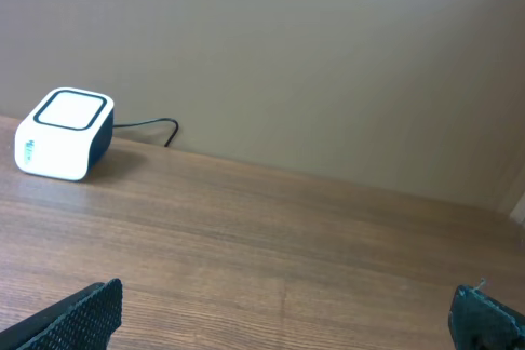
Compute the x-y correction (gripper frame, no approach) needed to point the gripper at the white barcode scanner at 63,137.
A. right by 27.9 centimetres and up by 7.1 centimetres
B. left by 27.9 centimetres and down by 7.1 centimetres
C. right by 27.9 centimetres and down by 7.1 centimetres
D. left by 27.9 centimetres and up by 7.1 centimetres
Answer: B. left by 27.9 centimetres and down by 7.1 centimetres
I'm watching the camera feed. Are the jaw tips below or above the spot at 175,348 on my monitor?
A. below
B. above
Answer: B. above
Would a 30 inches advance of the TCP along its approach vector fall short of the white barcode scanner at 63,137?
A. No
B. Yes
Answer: A. No
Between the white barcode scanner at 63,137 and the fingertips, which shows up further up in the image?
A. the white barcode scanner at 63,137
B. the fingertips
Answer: A. the white barcode scanner at 63,137
